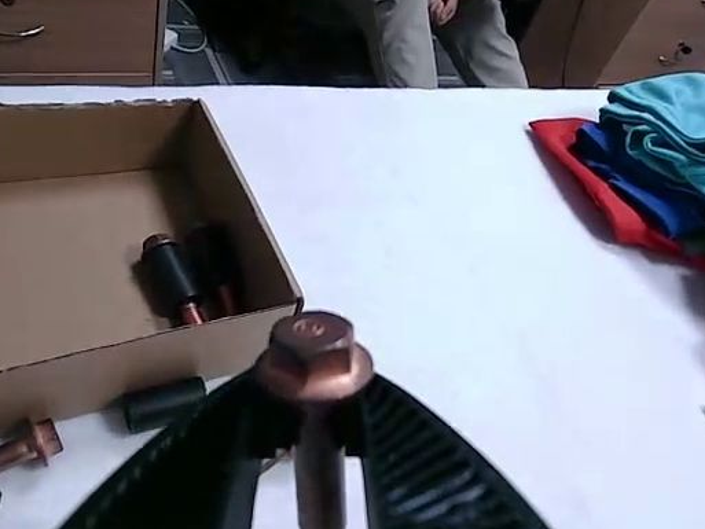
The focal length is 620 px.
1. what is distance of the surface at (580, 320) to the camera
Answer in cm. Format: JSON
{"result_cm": 39.5}
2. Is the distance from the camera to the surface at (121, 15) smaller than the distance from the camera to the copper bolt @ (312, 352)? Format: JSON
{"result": false}
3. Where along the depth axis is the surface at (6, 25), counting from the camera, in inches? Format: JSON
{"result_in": 39.6}
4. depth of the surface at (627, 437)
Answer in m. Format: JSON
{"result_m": 0.345}
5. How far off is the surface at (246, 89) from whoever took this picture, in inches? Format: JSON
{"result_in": 18.0}
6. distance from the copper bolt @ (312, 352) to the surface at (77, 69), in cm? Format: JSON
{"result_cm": 117.2}
